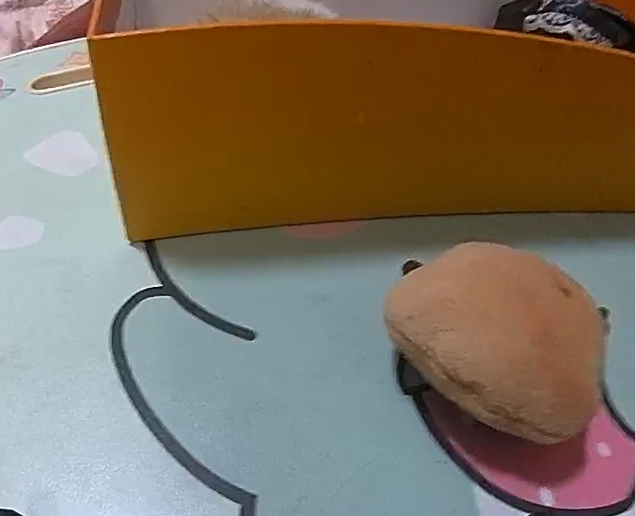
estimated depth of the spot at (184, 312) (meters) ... 0.148
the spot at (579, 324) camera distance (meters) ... 0.117
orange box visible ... yep
